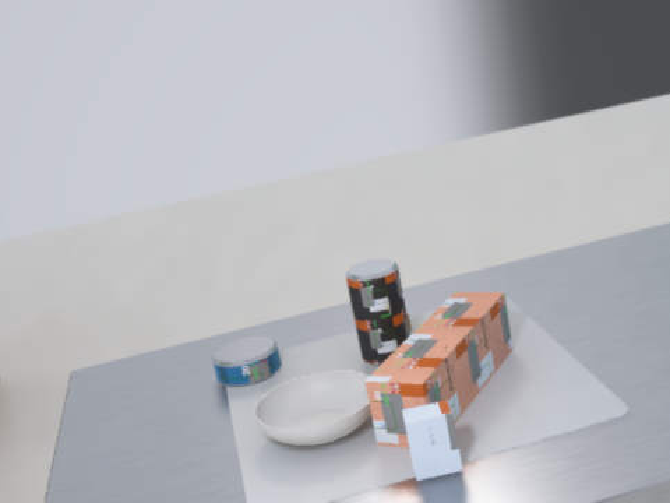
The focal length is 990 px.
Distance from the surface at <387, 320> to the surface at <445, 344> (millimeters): 155 millimeters
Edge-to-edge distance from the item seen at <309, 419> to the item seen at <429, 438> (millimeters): 79 millimeters
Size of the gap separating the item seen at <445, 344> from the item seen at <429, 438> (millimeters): 21 millimeters
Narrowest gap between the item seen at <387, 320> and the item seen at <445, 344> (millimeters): 60 millimeters
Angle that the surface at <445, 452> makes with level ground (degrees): 90°
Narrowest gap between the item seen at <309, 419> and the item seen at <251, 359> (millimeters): 109 millimeters
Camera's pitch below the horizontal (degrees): 17°
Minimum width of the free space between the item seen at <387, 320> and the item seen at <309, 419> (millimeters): 86 millimeters
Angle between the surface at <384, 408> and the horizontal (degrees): 90°
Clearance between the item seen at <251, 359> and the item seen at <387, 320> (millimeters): 107 millimeters
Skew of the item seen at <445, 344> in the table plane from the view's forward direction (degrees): 33°
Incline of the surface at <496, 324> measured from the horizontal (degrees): 90°
